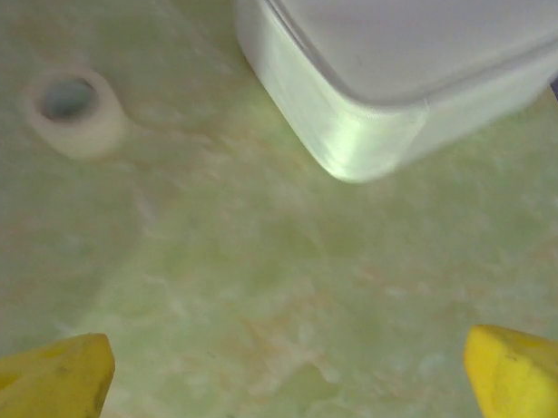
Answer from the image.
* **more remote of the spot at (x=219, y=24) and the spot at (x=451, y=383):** The spot at (x=219, y=24).
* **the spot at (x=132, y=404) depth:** 23.1 centimetres.
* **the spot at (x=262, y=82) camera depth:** 32.2 centimetres.
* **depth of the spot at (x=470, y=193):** 30.1 centimetres.
